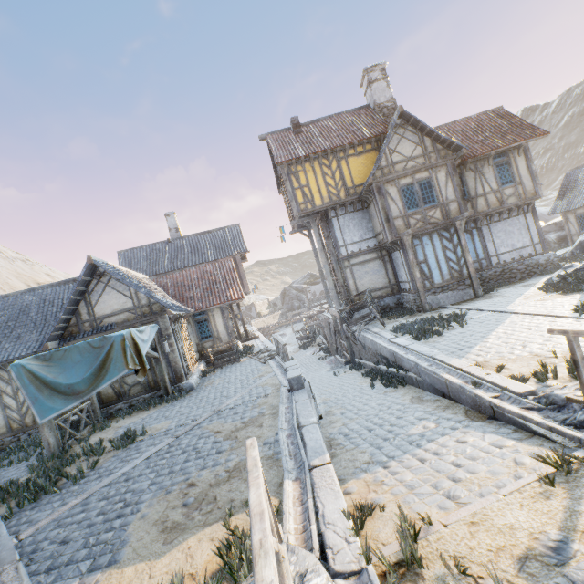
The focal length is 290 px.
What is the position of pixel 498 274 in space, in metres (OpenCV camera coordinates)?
(11.37, -0.98, 16.06)

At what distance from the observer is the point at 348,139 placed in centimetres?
1653

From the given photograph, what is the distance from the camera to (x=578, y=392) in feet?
13.1

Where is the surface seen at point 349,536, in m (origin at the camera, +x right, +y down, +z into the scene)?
(0.61, 2.58, 3.09)

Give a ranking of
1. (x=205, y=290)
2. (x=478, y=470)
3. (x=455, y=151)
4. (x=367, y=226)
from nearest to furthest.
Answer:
(x=478, y=470) → (x=455, y=151) → (x=367, y=226) → (x=205, y=290)

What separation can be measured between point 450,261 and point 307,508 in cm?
1435

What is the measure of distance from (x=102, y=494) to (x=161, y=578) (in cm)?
334

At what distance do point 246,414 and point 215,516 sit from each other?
11.9ft

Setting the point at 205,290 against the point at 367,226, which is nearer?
the point at 367,226

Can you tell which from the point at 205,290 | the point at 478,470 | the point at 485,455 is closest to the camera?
the point at 478,470

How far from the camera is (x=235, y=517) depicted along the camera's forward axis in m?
4.08

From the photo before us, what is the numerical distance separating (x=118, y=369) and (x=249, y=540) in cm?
708

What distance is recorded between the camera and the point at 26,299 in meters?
13.6

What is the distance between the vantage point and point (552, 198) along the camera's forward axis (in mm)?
67000

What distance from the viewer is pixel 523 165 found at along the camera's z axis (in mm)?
15547

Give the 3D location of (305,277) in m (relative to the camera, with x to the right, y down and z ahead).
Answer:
(3.14, -3.35, 69.25)

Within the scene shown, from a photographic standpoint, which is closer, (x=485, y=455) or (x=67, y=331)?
(x=485, y=455)

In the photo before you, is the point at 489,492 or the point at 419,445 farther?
the point at 419,445

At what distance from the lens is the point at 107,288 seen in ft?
41.0

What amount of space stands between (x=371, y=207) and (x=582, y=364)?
13788 millimetres

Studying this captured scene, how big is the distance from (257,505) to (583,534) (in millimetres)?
2824

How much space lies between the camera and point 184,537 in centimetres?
400

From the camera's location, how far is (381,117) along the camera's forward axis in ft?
57.4
